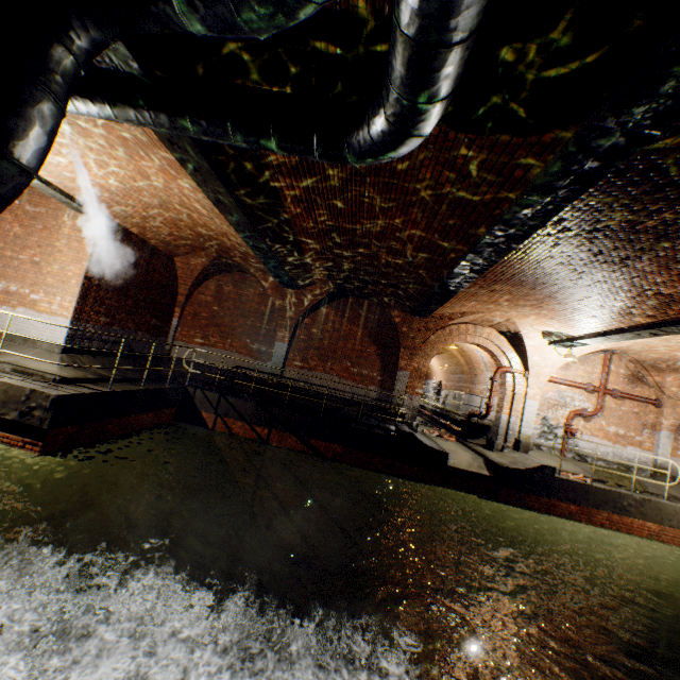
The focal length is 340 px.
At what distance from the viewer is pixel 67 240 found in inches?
371

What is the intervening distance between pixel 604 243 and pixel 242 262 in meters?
10.5

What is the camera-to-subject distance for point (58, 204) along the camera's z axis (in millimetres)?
9539

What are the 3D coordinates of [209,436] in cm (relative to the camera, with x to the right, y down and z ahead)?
(-438, 324, 1145)

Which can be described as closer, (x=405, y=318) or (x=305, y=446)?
(x=305, y=446)

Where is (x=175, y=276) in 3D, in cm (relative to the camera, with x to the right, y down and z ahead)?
(-654, -252, 1355)

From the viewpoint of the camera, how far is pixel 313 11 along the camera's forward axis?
208cm

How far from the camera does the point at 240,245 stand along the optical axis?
32.8 feet

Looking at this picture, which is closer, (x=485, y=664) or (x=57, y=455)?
(x=57, y=455)

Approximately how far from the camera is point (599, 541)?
34.7ft

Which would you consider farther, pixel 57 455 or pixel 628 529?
pixel 628 529

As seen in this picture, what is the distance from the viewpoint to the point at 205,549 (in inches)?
415

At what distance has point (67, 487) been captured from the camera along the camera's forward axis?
741 centimetres

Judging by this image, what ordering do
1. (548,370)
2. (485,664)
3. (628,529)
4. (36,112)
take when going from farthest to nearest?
(548,370), (628,529), (485,664), (36,112)

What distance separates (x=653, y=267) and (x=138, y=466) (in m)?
13.1

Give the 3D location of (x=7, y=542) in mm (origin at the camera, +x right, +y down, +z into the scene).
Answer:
(-6287, 3832, 6438)

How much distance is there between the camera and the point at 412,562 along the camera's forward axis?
35.3ft

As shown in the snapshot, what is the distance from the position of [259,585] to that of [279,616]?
1.05m

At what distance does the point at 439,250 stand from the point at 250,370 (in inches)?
373

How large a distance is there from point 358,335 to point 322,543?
7.45 meters

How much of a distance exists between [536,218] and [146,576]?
40.0 feet

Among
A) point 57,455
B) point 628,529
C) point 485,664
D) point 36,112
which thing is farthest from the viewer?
point 628,529

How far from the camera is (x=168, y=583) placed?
30.5ft
